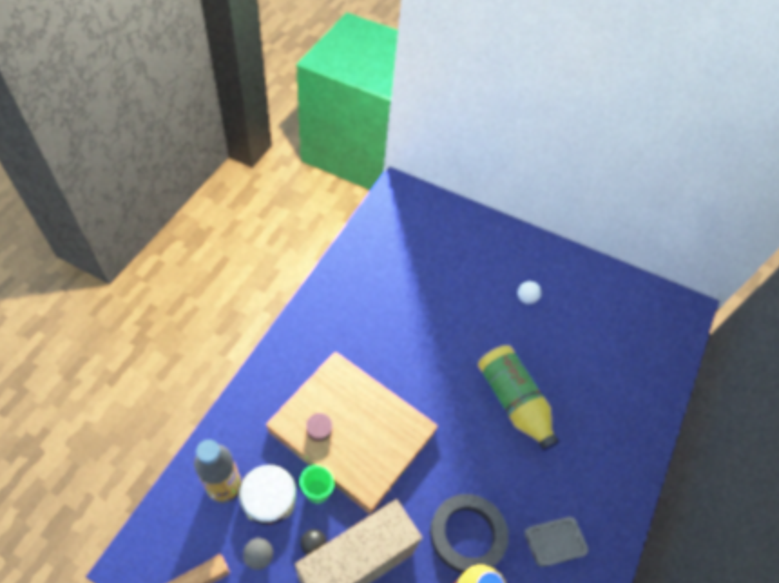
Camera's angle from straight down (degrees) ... 36
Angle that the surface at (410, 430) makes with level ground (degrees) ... 0
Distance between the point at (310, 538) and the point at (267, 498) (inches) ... 3.5
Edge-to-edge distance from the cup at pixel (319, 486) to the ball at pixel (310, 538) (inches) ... 1.7
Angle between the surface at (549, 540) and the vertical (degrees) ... 90
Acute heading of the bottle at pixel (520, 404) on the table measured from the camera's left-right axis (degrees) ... 64
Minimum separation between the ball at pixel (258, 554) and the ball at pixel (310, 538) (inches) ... 1.6
